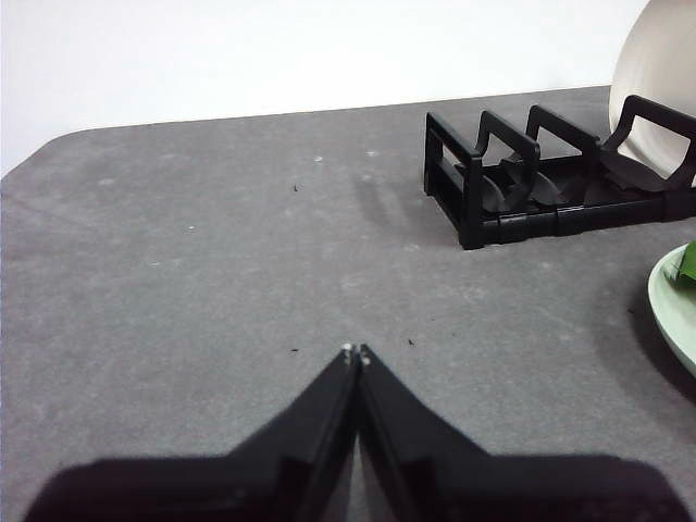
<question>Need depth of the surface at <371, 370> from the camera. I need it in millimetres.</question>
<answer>113 mm</answer>
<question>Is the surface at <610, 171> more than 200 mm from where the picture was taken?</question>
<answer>Yep</answer>
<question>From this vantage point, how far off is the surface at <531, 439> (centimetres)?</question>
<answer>24.4 cm</answer>
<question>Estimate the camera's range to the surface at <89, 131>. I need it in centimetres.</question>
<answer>69.1 cm</answer>
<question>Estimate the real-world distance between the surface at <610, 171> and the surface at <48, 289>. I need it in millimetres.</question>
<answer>493 mm</answer>
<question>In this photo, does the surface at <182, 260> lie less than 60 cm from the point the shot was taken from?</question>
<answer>Yep</answer>
